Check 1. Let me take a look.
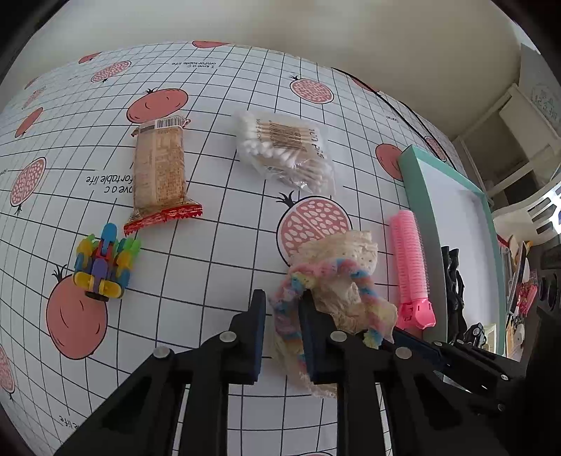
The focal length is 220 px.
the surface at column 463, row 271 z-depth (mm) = 208
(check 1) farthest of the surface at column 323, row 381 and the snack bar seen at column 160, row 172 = snack bar seen at column 160, row 172
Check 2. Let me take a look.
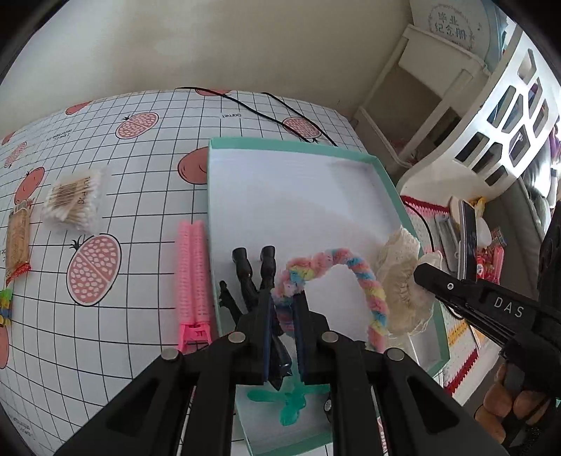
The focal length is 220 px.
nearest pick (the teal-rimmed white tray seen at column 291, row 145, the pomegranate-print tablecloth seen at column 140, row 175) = pomegranate-print tablecloth
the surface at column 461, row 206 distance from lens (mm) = 274
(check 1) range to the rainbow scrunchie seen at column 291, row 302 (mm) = 114
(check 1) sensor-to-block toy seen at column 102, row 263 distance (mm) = 86
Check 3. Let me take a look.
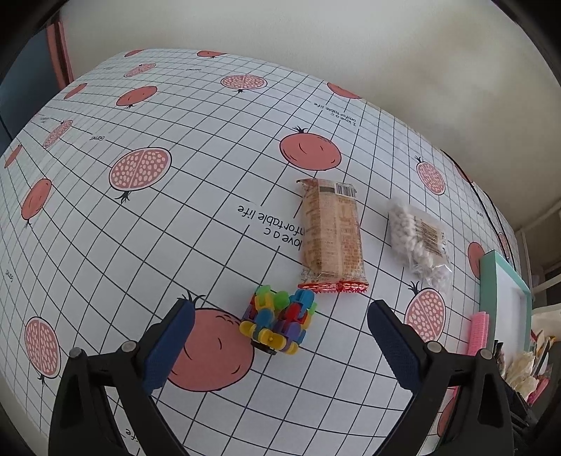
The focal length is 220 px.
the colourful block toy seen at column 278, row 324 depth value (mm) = 115
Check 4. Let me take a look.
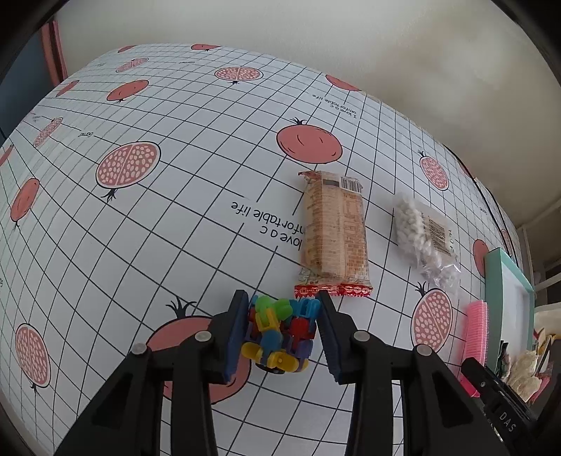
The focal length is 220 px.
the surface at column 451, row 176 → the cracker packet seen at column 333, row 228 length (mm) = 290
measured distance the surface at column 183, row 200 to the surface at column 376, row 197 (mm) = 175
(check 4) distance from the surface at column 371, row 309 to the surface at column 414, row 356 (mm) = 91
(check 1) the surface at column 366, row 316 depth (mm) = 102
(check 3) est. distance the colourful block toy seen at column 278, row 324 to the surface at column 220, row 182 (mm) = 133
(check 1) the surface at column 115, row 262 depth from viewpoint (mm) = 99
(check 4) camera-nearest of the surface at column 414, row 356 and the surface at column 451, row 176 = surface at column 414, row 356
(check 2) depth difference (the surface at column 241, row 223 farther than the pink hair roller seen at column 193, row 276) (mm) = 51
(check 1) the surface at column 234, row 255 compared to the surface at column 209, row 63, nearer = surface at column 234, row 255
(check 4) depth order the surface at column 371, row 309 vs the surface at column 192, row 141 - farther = surface at column 192, row 141
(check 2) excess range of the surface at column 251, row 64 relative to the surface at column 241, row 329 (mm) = 249
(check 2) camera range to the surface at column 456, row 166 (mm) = 256
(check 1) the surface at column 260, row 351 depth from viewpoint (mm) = 77
